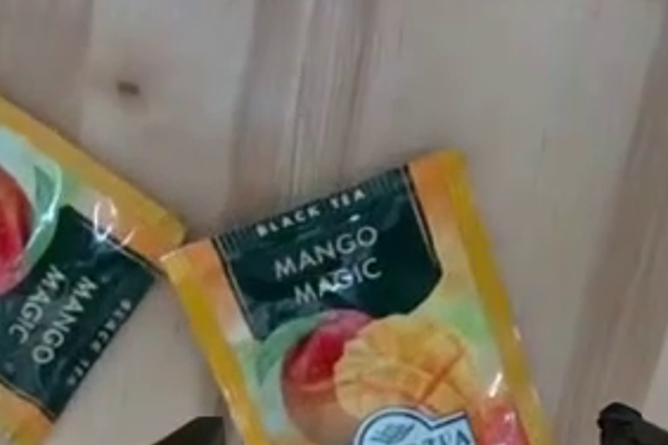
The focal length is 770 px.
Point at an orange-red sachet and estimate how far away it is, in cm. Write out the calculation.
Location: (358, 351)
Edge pixels: (228, 403), (509, 309)
Apparent size = sqrt((509 - 228)^2 + (403 - 309)^2) = 296 px
Actual size: about 6.4 cm
Distance = focal length * actual size / apparent size = 770 * 6.4 / 296 = 16.6 cm
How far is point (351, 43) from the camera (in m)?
0.155
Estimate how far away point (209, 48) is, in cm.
15.6
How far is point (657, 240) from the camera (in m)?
0.162
